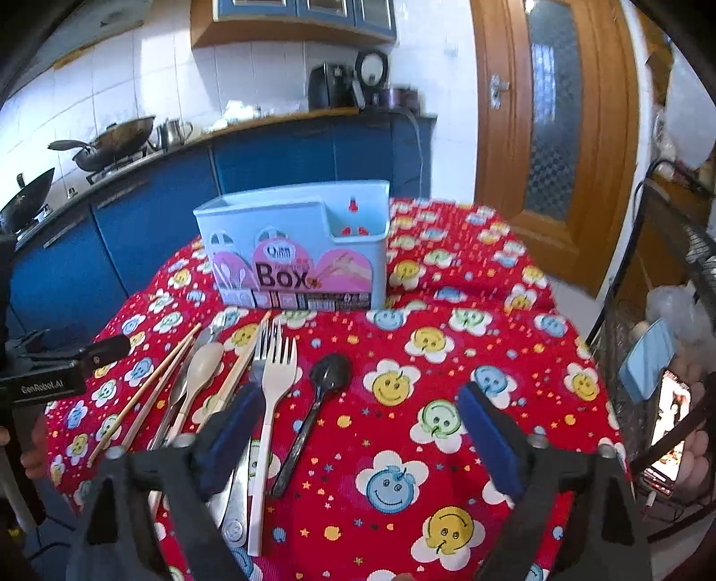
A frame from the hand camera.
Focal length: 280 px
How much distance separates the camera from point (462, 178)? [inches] The depth is 54.2 inches.
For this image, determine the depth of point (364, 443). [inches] It's 6.1 inches away.
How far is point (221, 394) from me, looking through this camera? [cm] About 18.4 centimetres from the camera.
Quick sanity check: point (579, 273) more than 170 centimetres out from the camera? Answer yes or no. No.
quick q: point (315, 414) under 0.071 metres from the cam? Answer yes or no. No.
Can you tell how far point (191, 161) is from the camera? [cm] That's 57.4 centimetres.
